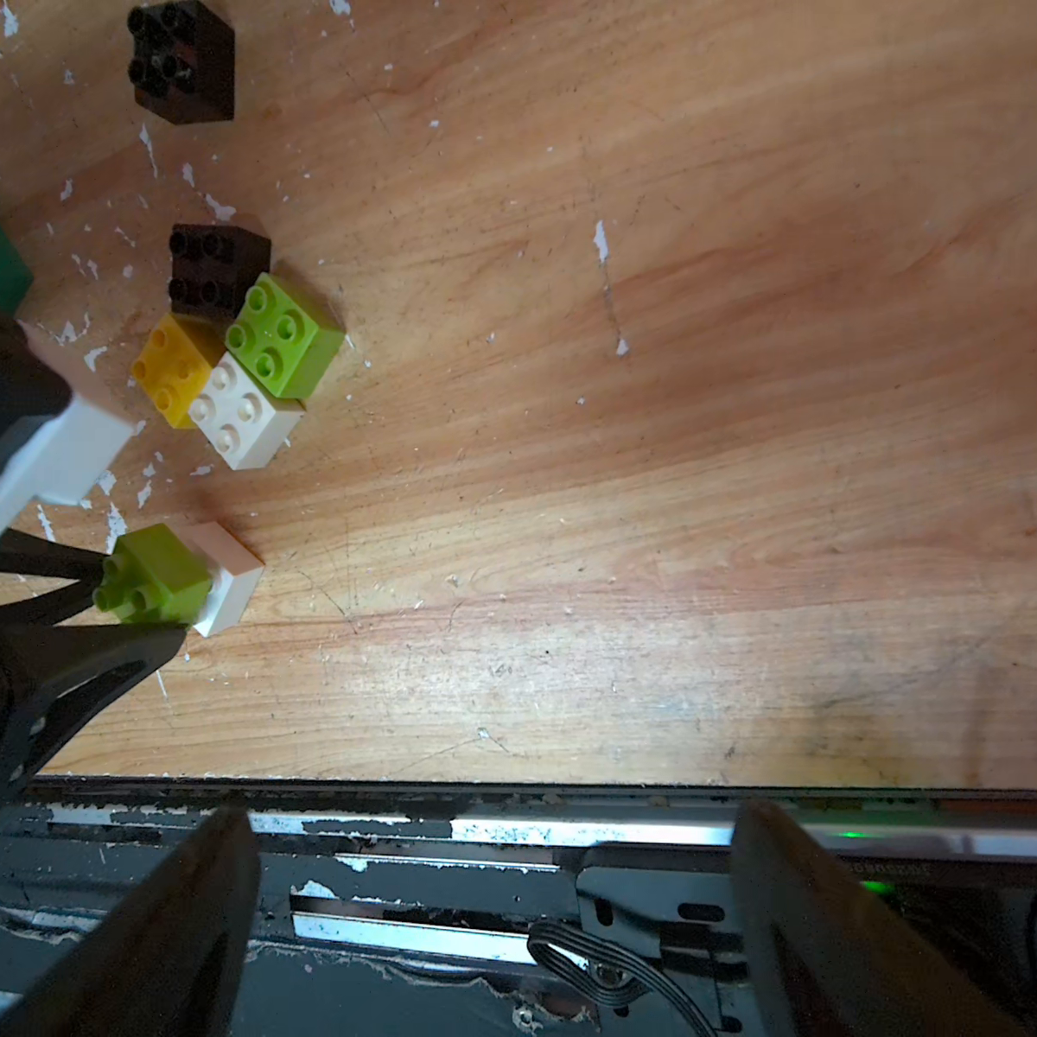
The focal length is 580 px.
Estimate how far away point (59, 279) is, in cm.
27.2
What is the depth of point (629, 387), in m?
0.197
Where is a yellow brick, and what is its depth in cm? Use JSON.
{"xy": [179, 358], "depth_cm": 23.4}
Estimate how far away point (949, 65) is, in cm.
15.9
